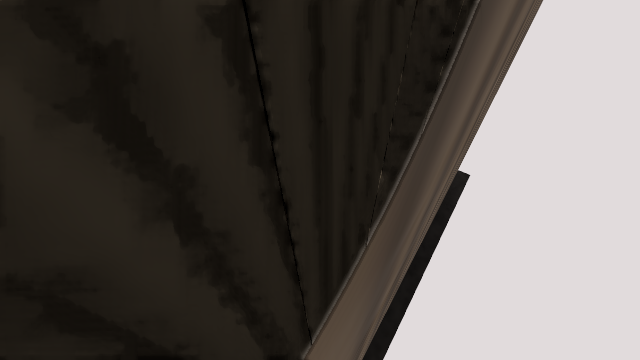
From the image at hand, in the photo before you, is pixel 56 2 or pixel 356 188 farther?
pixel 356 188

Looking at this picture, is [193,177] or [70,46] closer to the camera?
[70,46]

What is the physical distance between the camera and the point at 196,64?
108 millimetres

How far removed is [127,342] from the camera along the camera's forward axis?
0.458 ft

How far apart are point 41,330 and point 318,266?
28.8cm

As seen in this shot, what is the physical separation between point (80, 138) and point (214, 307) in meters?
0.140

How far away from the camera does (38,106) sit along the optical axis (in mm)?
75

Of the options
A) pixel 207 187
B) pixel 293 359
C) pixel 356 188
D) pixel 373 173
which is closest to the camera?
pixel 207 187

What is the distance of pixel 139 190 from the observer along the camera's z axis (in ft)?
0.362

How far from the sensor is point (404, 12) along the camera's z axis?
10.01 inches

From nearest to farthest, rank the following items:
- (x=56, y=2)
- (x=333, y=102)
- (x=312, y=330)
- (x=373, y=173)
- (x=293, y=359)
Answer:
(x=56, y=2) → (x=333, y=102) → (x=373, y=173) → (x=293, y=359) → (x=312, y=330)

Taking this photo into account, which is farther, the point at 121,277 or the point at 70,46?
the point at 121,277

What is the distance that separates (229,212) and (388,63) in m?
0.191

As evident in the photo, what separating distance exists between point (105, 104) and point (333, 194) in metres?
0.227

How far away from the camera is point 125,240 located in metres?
0.114

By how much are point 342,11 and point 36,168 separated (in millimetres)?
153

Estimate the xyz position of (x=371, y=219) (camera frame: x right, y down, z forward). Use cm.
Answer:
(8.8, 6.8, 55.2)

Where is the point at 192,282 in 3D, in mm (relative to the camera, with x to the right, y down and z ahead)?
(-64, 52, 163)

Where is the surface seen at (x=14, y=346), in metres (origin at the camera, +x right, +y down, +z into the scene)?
(-0.091, 0.050, 0.096)

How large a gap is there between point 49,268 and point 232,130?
0.252 ft

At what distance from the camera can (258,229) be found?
0.200 metres

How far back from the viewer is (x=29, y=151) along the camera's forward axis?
3.06 inches

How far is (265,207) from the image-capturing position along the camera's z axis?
7.69 inches
